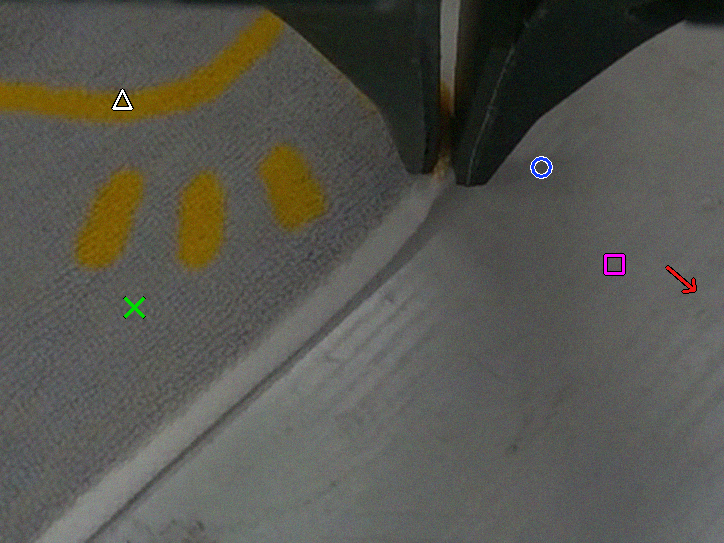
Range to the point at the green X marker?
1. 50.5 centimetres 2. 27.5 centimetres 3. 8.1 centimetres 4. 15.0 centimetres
4
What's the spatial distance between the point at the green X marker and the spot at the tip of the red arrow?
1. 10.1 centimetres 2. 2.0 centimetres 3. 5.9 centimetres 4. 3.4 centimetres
1
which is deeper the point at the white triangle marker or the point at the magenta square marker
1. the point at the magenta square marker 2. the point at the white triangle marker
2
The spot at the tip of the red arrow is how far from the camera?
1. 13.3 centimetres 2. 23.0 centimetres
1
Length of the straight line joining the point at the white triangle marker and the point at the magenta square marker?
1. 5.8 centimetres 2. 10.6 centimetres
2
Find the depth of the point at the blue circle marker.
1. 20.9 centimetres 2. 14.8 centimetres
2
